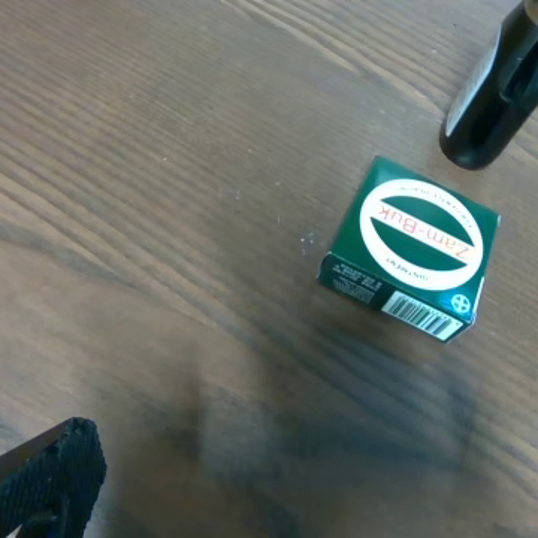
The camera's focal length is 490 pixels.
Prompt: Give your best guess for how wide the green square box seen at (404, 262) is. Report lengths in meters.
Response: About 0.063 m

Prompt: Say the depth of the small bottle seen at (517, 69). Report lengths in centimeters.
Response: About 21.6 cm

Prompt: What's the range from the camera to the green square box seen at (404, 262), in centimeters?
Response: About 19.8 cm

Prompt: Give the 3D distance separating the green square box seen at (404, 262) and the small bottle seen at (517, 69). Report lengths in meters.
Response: About 0.104 m

